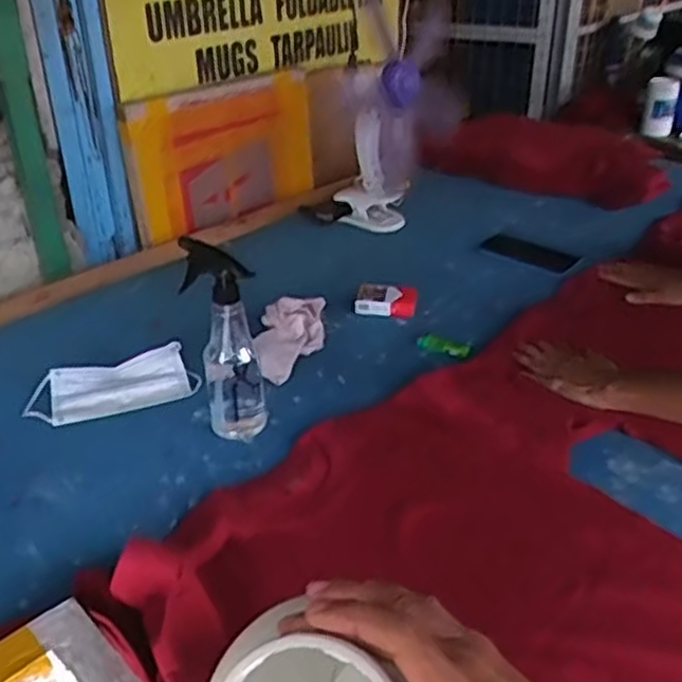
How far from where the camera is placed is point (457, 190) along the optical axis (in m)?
1.526

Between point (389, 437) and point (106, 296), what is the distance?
549 millimetres

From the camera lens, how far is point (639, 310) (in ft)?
4.118

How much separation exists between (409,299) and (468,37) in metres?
1.836

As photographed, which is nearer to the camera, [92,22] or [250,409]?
[250,409]

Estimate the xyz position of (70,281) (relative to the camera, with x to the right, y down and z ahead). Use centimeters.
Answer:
(-44.2, -9.7, 124.1)

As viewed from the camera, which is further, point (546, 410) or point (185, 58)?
point (185, 58)

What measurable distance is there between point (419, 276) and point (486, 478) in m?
0.568

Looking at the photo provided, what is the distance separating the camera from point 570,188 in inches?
65.69

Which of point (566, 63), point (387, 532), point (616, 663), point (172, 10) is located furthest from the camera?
point (566, 63)

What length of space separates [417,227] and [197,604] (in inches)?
37.27

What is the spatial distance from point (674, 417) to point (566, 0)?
1.919m

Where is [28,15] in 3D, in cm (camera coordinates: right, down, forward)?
(-51.2, -53.3, 124.5)

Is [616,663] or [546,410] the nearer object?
[616,663]

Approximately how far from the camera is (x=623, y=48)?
2.608 m

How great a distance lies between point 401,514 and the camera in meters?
0.813

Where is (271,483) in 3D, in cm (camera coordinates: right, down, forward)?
(-7.9, 16.2, 86.1)

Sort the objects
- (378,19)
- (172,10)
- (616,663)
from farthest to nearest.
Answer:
(172,10) > (378,19) > (616,663)

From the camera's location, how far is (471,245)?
1369 millimetres

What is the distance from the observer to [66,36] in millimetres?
1291

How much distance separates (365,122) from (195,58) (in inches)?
14.38

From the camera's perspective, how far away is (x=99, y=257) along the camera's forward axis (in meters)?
1.502

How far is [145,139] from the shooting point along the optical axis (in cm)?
139.1
